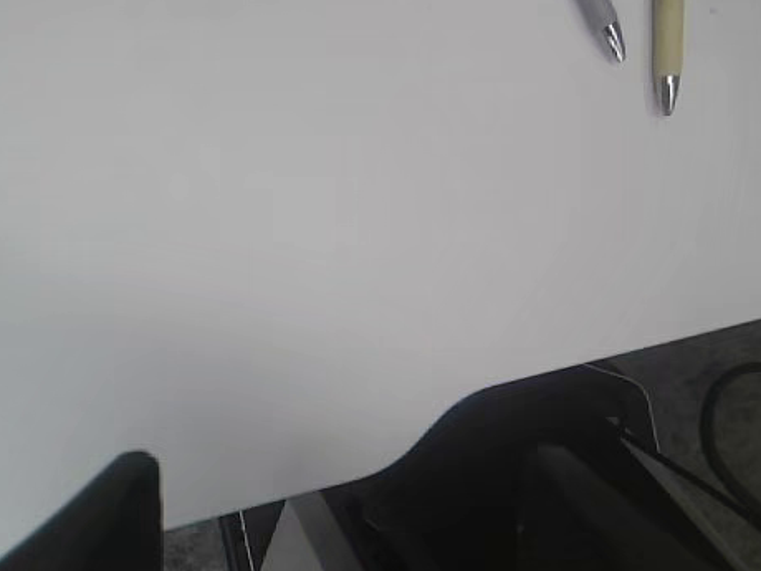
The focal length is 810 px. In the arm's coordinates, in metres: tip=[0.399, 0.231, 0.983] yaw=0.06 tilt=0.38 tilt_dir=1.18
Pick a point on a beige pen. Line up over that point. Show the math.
Beige pen: at (669, 14)
Where the gripper would land: (245, 355)
Error right in the image ~ 0.180 m
Error up in the image ~ 0.146 m
Image right, in the arm's axes = (cos(yaw), sin(yaw)) = (cos(0.06), sin(0.06)) = (0.998, 0.060)
Image up, in the arm's axes = (-sin(yaw), cos(yaw)) = (-0.060, 0.998)
Move = error right * image right + error up * image up = 0.180 * (0.998, 0.060) + 0.146 * (-0.060, 0.998) = (0.171, 0.157) m
Target = tip + move = (0.399, 0.231) + (0.171, 0.157) = (0.570, 0.388) m
Distance to move = sqrt(0.171**2 + 0.157**2) = 0.232 m
Lined up to begin with (within 0.02 m)? 0.232 >= 0.02, so no
